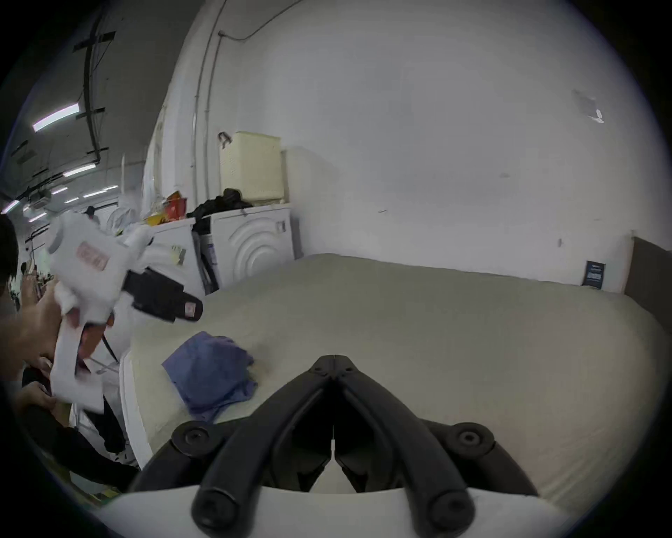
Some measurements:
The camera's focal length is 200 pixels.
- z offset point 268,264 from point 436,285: 0.462 m
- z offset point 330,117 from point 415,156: 0.166 m
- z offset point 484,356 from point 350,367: 0.221 m
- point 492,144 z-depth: 0.603 m
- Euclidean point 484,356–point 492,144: 0.905 m
